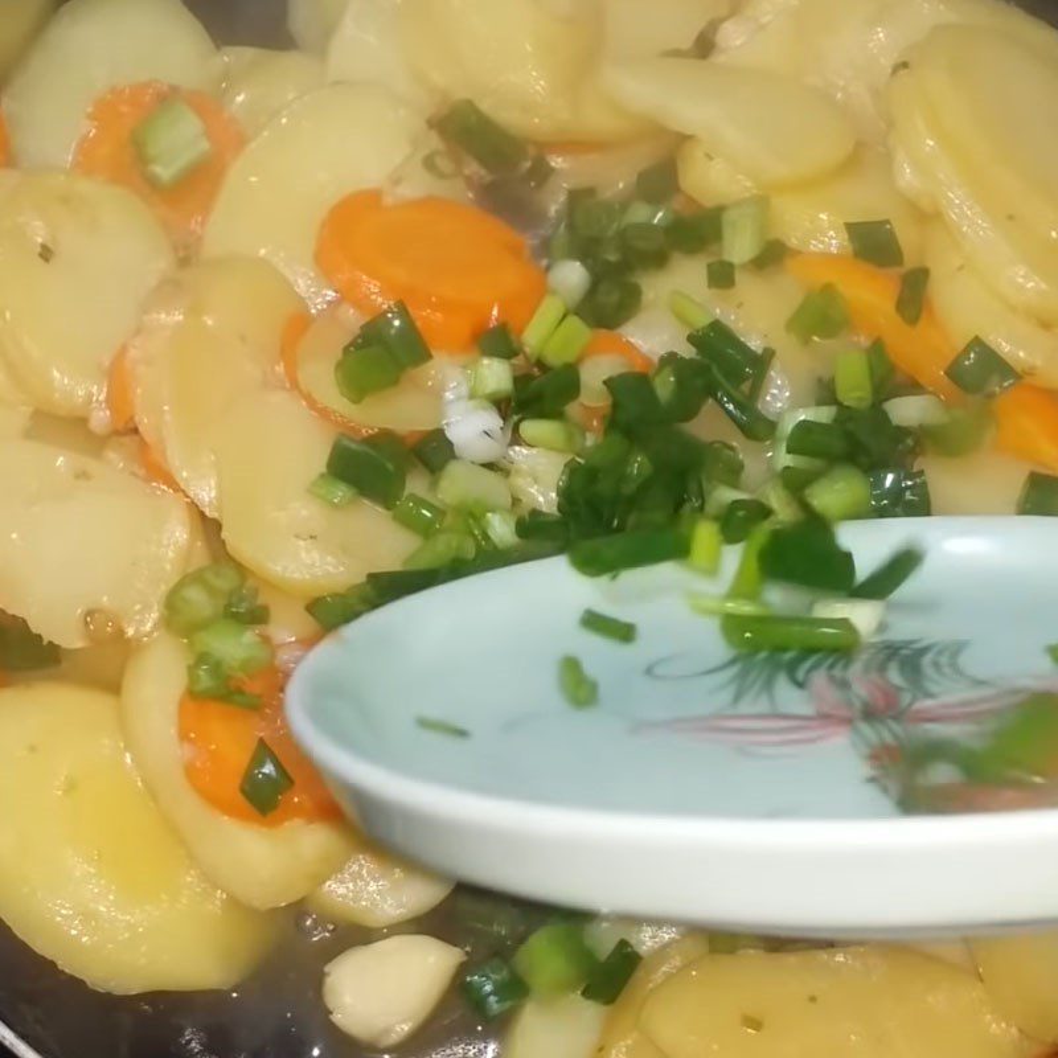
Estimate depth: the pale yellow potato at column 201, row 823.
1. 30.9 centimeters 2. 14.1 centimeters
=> 1. 30.9 centimeters
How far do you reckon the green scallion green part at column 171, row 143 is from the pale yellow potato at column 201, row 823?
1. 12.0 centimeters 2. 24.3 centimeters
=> 1. 12.0 centimeters
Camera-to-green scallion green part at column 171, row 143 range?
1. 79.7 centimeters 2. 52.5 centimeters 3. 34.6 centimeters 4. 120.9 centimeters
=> 3. 34.6 centimeters
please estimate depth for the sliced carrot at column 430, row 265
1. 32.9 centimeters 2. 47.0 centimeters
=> 1. 32.9 centimeters
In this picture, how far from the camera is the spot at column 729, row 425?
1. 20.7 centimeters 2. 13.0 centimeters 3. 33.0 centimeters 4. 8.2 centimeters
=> 3. 33.0 centimeters
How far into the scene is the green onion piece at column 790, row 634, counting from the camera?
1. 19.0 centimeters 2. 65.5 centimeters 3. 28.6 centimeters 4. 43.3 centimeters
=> 3. 28.6 centimeters
